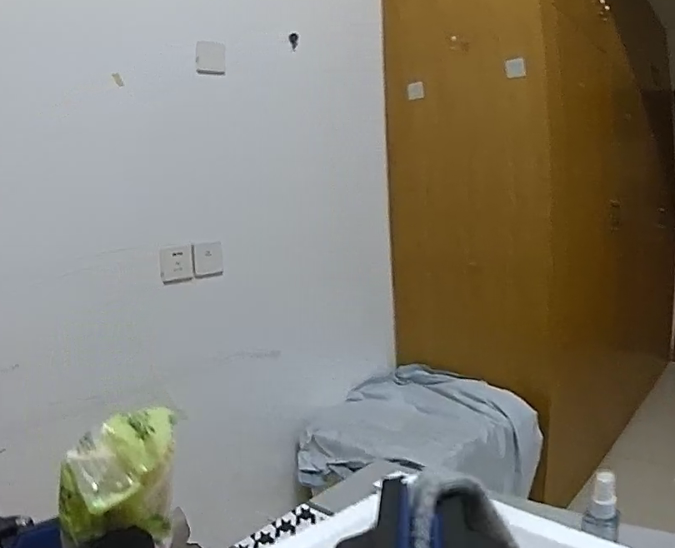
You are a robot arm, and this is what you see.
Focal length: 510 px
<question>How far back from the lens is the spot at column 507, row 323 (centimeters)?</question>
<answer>149.4 cm from the camera.</answer>
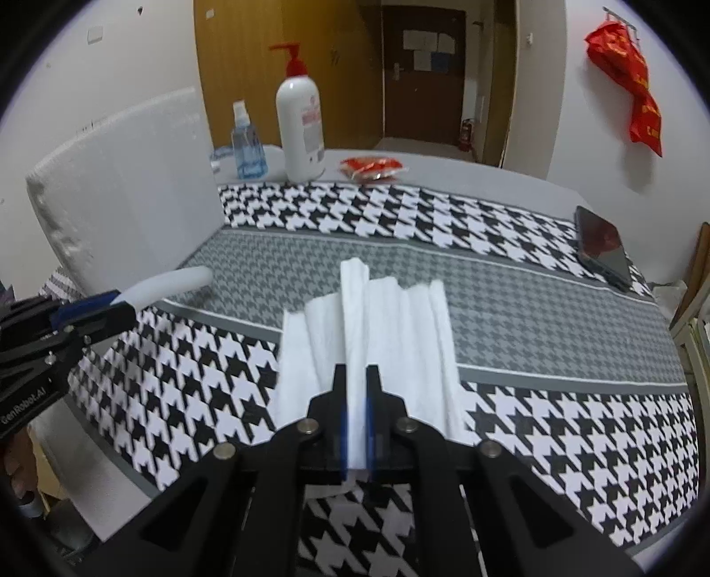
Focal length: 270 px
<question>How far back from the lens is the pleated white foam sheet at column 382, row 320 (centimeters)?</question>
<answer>15.7 cm from the camera.</answer>
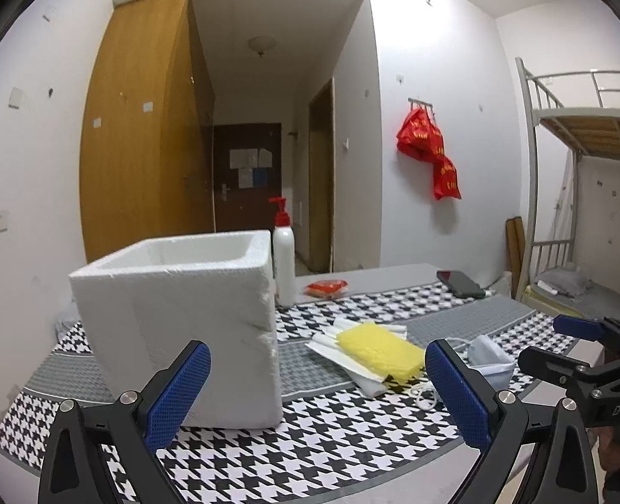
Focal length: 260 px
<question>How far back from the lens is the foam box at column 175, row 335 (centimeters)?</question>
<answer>16.9 cm from the camera.</answer>
